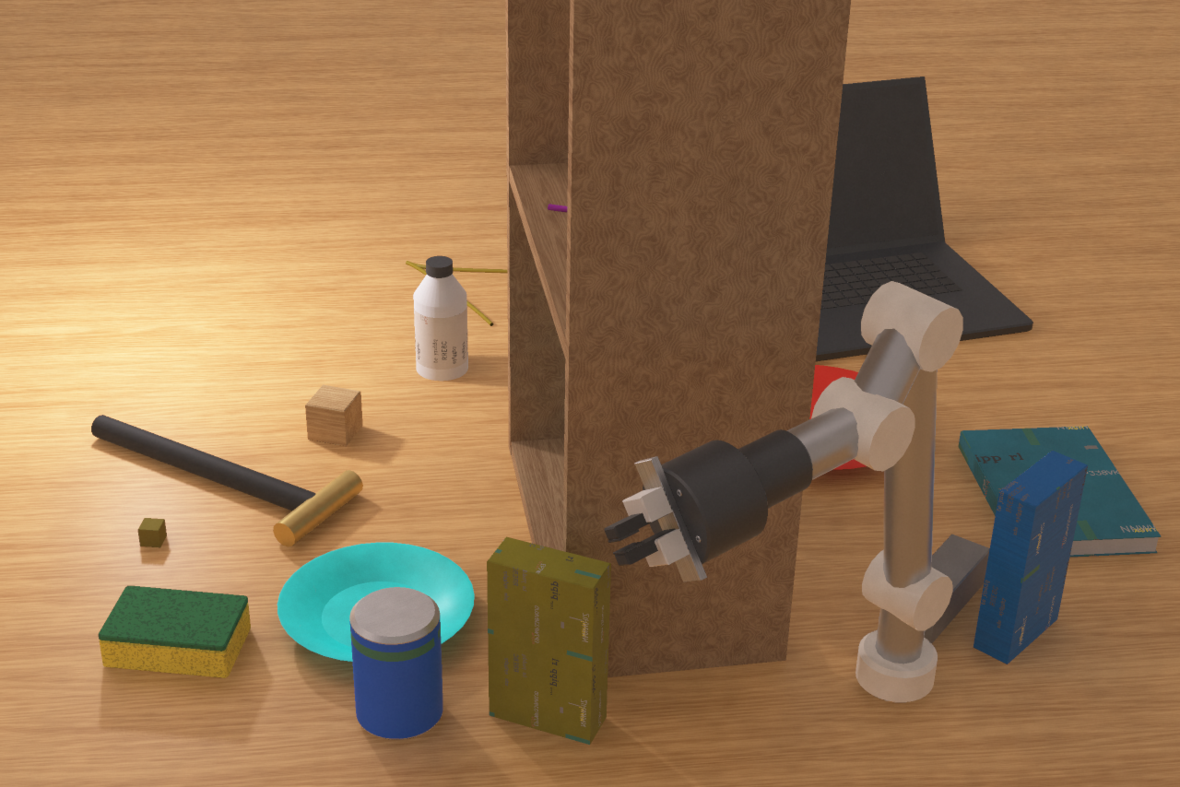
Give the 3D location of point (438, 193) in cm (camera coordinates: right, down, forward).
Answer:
(-21.3, -28.1, 240.3)

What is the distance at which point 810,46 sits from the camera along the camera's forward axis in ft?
4.070

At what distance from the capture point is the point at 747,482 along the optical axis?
1.175 m

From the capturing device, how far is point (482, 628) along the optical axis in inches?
61.72

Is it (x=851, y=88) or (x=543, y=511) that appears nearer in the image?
(x=543, y=511)

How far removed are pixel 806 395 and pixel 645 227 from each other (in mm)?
211

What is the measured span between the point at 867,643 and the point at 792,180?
44.5 centimetres

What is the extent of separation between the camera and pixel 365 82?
9.103 feet

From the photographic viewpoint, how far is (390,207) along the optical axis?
235.8 cm

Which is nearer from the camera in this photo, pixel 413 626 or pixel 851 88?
pixel 413 626

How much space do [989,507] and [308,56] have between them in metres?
1.581

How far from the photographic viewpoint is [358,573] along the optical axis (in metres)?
1.621

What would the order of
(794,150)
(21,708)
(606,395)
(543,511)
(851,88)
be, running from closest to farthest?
(794,150) → (606,395) → (21,708) → (543,511) → (851,88)

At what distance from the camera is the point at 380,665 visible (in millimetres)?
1392

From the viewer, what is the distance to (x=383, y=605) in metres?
1.415

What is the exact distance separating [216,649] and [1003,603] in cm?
69.0

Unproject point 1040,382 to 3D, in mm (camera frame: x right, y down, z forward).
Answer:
(519, -12, 1975)
